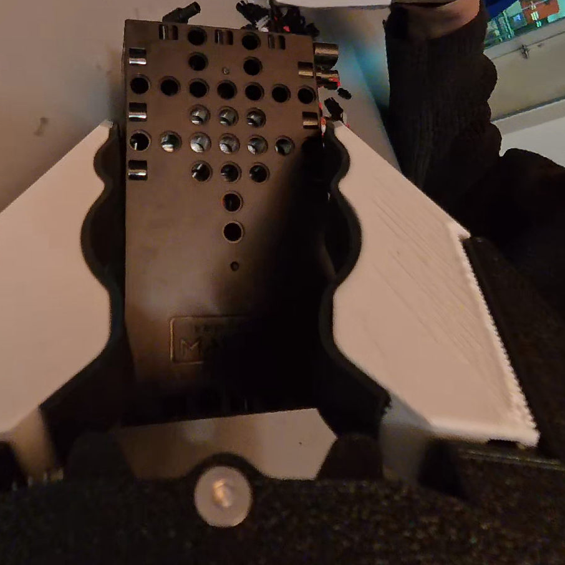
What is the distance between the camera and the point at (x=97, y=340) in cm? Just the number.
7.3

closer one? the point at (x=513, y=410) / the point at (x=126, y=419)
point at (x=513, y=410)

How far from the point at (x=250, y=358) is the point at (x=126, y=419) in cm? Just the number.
3.1

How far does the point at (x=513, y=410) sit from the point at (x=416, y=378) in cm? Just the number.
1.2

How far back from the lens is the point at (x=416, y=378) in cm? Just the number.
7.5

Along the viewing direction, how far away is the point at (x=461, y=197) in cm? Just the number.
47.1

